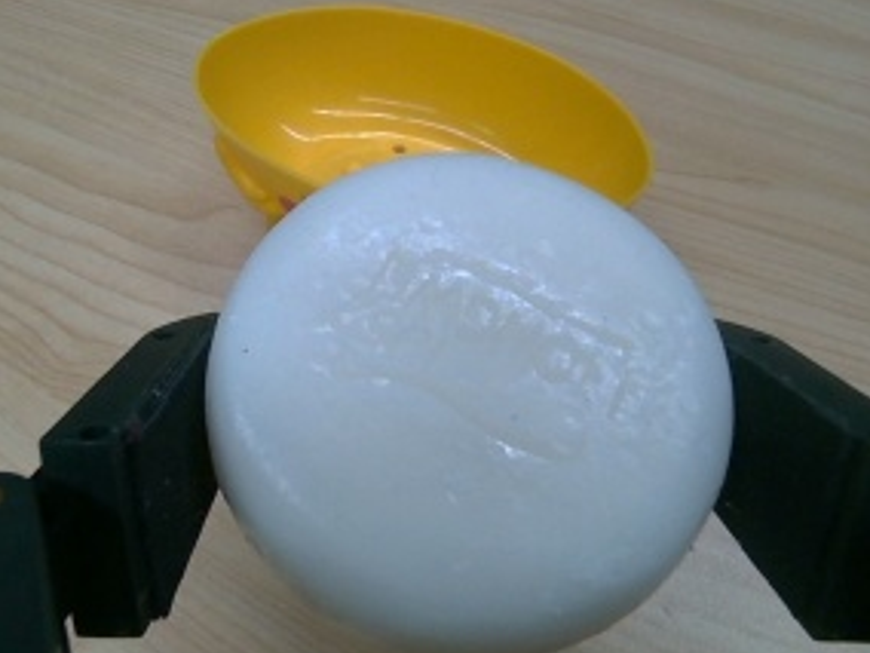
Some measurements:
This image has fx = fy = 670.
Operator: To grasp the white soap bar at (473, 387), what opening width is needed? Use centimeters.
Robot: About 6.1 cm
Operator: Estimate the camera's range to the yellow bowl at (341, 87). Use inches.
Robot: About 8.4 in
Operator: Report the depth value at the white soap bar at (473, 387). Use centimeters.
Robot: About 7.4 cm
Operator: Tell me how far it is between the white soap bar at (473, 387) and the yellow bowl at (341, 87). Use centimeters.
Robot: About 16.4 cm
